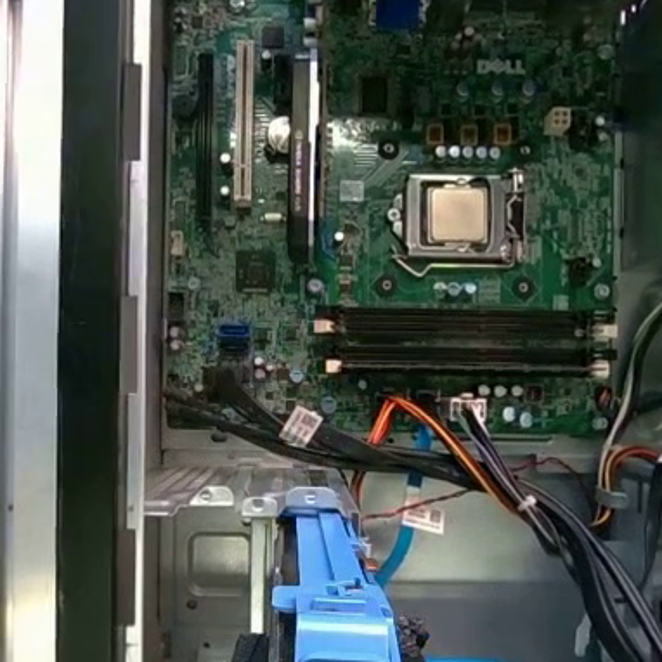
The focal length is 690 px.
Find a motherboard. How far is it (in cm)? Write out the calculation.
Location: (390, 205)
Edge pixels: (168, 206), (613, 214)
Apparent size = √((613 - 168)² + (214 - 206)²) = 445 px
True size ≈ 24.3 cm
Distance from the camera = focal length × true size / apparent size = 690 × 24.3 / 445 = 37.7 cm
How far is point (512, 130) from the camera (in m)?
0.37
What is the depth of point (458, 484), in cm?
32.7
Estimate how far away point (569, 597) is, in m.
0.39
